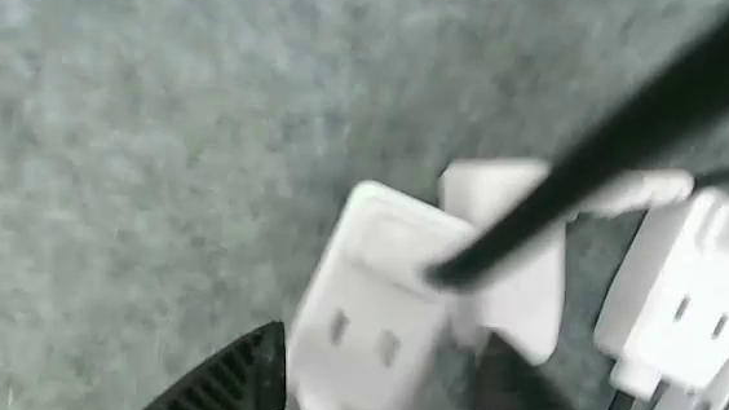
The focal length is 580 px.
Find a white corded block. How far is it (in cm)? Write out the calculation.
Position in the image: (671, 321)
Edge pixels: (669, 207), (669, 382)
Span in pixels = 382 - 207 = 175 px
True span ≈ 4.8 cm
Depth = focal length · true span / span in pixels = 580 · 4.8 / 175 = 15.9 cm
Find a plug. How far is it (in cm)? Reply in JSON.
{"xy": [370, 321], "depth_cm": 13.8}
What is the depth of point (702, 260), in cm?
15.3
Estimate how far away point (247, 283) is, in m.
0.162
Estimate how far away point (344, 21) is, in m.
0.155
